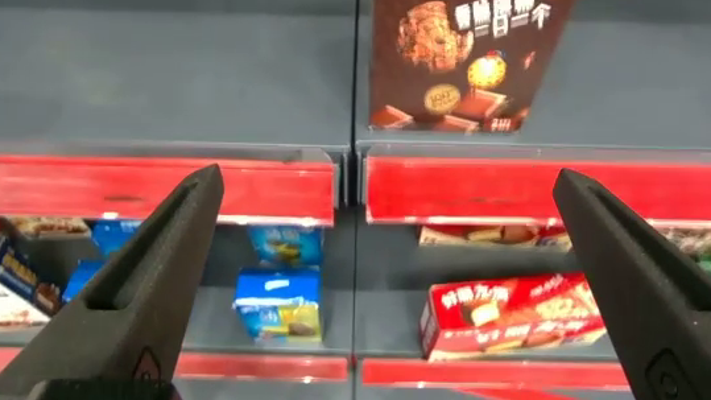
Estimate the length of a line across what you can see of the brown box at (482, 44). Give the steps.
True span ≈ 8.9 cm
Edge pixels: (372, 44), (557, 44)
Span in pixels = 557 − 372 = 185 px
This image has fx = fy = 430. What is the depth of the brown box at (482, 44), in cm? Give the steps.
Distance from the camera = focal length × true span / span in pixels = 430 × 8.9 / 185 = 20.7 cm
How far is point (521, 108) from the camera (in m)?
0.241
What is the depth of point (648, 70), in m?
0.292
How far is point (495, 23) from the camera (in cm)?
20.0
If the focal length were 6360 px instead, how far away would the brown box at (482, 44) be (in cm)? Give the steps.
Distance from the camera = focal length × true span / span in pixels = 6360 × 8.9 / 185 = 306.0 cm
